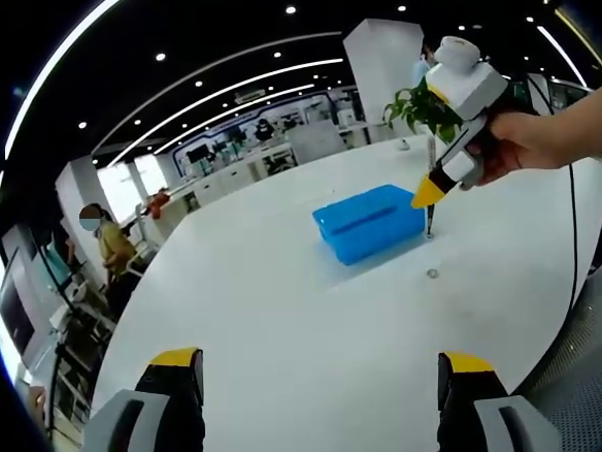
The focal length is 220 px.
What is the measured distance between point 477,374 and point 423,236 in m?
0.290

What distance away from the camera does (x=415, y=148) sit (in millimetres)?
829

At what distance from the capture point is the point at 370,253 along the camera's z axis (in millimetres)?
314

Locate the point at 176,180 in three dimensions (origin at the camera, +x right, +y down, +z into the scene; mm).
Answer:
(-3717, -1436, 5657)

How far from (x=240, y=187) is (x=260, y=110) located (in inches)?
132.60

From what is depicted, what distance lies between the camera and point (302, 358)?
203mm

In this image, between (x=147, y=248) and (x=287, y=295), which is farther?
(x=147, y=248)

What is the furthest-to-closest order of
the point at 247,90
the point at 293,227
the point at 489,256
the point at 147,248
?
the point at 247,90, the point at 147,248, the point at 293,227, the point at 489,256

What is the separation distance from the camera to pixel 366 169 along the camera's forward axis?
714 millimetres

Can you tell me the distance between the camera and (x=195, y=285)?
1.364ft

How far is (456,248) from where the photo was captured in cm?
26.0

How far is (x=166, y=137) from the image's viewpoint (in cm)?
508.6

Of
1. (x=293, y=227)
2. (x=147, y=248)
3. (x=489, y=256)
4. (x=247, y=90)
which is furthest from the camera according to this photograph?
(x=247, y=90)

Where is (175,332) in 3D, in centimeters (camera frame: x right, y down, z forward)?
(-22.4, 17.6, 30.1)

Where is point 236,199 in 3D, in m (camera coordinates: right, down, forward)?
(-0.285, -0.119, 0.929)

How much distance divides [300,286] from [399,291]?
5.55 inches

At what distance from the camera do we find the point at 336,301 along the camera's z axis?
0.261 m

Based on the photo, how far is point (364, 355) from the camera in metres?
0.183

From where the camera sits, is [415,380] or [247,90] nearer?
[415,380]

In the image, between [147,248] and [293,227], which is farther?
[147,248]

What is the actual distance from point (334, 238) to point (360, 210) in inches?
5.41

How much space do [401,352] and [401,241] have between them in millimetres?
190

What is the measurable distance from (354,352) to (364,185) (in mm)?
483
